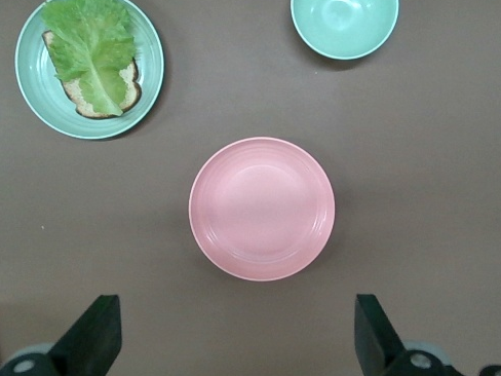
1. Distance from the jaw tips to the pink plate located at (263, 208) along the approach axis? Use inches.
15.5 inches
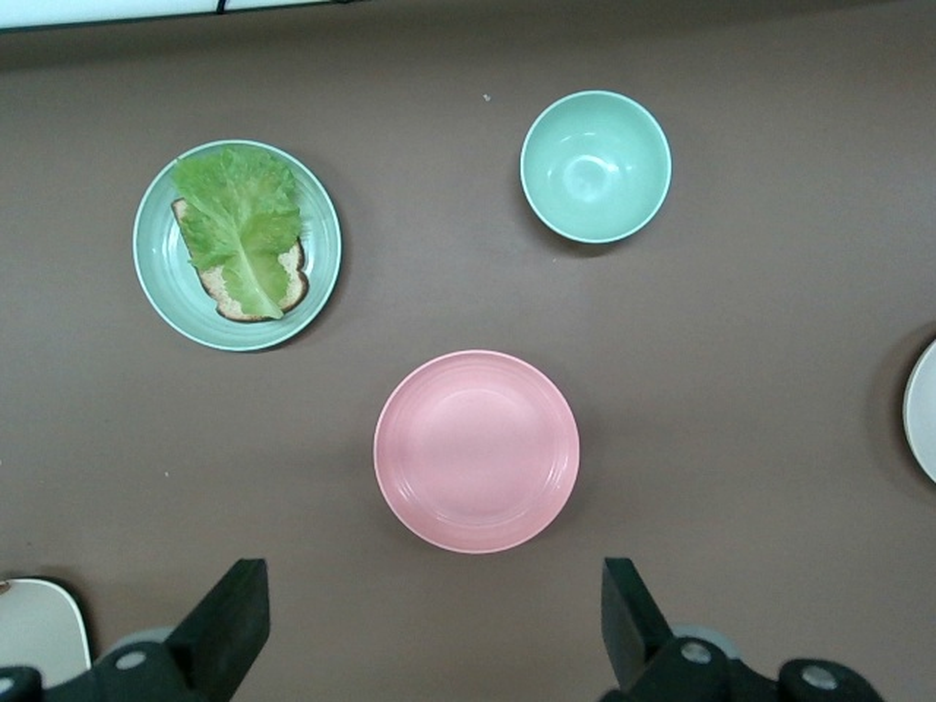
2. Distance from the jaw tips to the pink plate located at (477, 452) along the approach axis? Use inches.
15.6 inches
